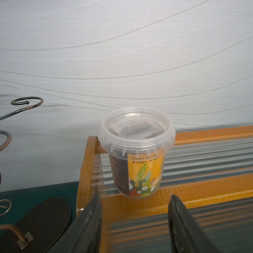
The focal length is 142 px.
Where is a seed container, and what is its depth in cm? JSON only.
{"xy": [137, 153], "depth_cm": 11.1}
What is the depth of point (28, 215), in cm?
38.4
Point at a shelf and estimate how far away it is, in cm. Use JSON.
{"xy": [242, 186], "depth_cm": 15.0}
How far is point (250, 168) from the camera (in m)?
0.171
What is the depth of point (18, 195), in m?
0.458
